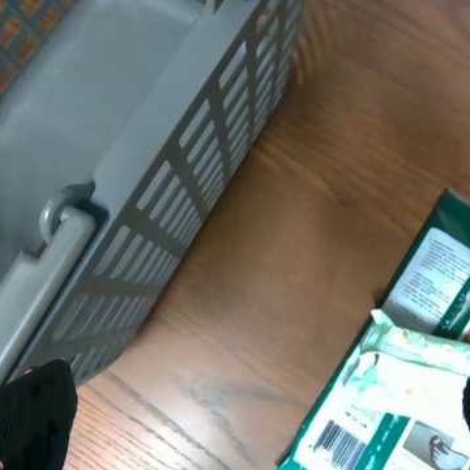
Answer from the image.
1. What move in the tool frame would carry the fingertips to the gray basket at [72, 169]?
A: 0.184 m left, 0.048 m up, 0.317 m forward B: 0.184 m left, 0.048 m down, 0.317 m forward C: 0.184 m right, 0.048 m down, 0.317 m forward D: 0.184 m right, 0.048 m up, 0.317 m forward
B
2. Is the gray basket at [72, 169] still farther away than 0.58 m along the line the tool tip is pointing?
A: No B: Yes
A
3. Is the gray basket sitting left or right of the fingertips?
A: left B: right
A
